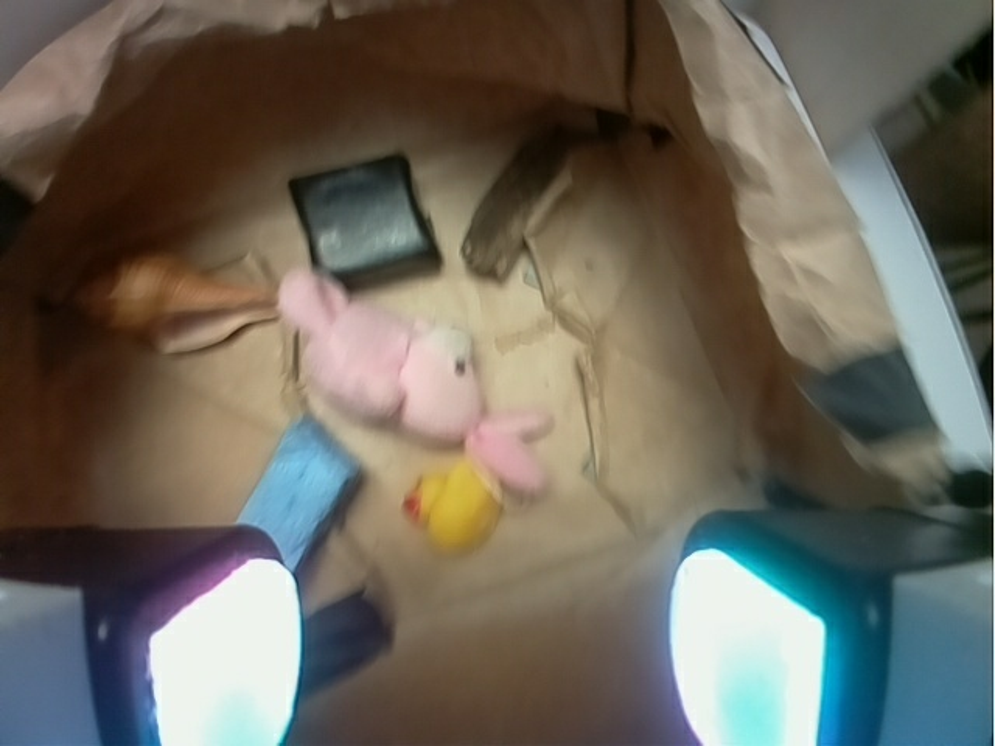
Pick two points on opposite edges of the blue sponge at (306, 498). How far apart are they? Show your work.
Actual size ≈ 2.8 cm
Edge pixels: (267, 468), (332, 517)
Size in the image = √((332 - 267)² + (517 - 468)²) = 81 px
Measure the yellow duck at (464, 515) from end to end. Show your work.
Actual size ≈ 3.3 cm
Edge pixels: (425, 476), (487, 538)
Size in the image = √((487 - 425)² + (538 - 476)²) = 88 px
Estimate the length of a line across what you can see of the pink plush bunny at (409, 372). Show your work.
Actual size ≈ 10.6 cm
Edge pixels: (280, 310), (539, 435)
Size in the image = √((539 - 280)² + (435 - 310)²) = 288 px
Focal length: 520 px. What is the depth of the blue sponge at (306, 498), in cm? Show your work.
Depth = focal length · actual size / size in the image = 520 · 2.8 / 81 = 18.0 cm
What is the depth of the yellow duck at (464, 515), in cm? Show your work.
Depth = focal length · actual size / size in the image = 520 · 3.3 / 88 = 19.5 cm
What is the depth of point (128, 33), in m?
0.125
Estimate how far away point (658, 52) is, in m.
0.118
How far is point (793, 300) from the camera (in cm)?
11.1
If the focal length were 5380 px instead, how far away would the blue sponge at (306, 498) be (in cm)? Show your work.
Depth = focal length · actual size / size in the image = 5380 · 2.8 / 81 = 186.0 cm
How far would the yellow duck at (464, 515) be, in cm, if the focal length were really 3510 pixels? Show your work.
Depth = focal length · actual size / size in the image = 3510 · 3.3 / 88 = 131.6 cm
